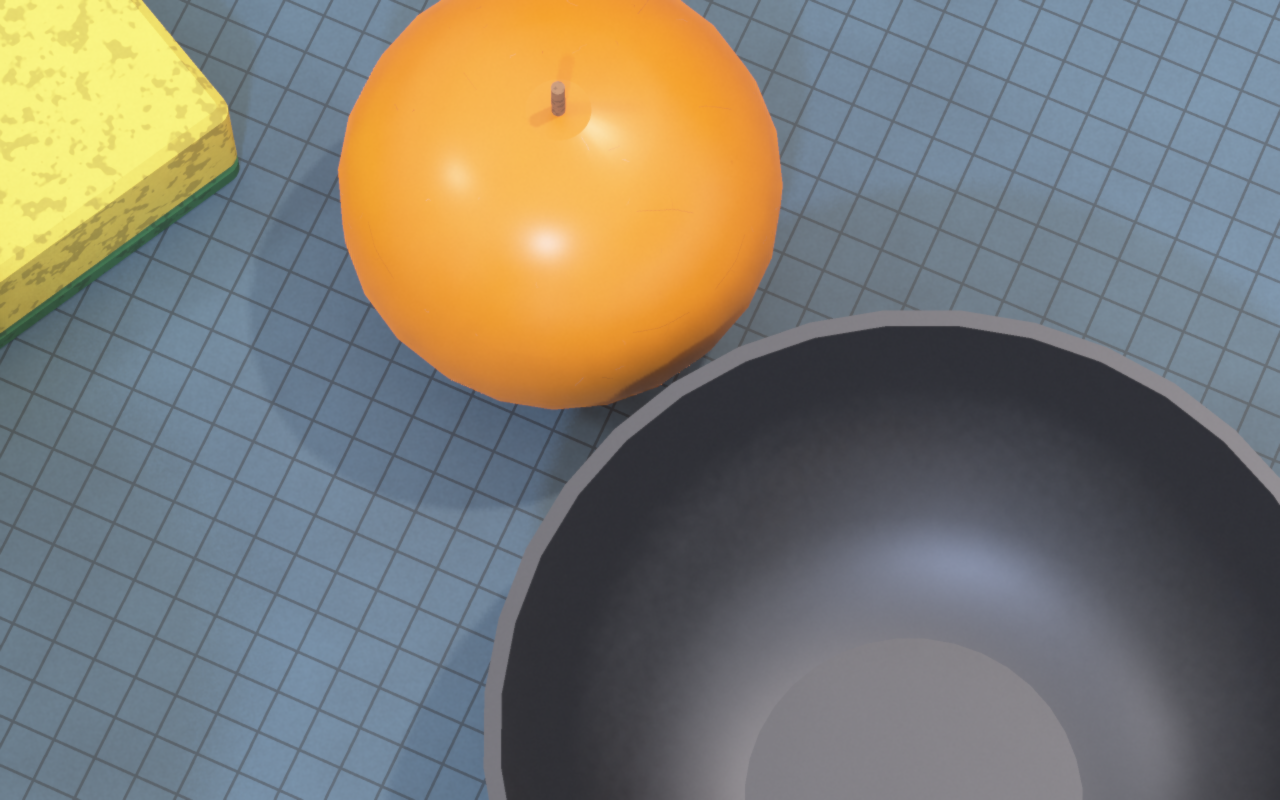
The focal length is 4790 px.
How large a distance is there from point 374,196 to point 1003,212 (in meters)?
0.13

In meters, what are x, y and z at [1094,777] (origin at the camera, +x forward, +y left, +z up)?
(0.882, -0.084, -0.069)

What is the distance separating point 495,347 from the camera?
0.86m

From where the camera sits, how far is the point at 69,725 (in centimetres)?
88.8

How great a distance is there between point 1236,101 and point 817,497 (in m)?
0.12

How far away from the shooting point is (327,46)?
0.93 metres

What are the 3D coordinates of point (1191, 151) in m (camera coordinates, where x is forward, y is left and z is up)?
(0.927, -0.107, 0.048)

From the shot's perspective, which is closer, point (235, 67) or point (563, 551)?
point (563, 551)

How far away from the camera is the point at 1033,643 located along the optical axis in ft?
2.92

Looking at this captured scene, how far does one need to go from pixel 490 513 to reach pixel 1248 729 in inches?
5.81

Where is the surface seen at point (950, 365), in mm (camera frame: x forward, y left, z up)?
(868, -56, 6)

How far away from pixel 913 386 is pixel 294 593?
0.404 ft

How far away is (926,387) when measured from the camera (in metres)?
0.87

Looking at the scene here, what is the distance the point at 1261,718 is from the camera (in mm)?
864

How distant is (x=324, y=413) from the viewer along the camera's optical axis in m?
0.91

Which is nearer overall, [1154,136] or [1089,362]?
[1089,362]

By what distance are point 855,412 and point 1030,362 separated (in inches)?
1.37

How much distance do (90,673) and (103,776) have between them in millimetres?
20

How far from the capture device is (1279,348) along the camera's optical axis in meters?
0.91

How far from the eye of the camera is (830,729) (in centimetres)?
88.5
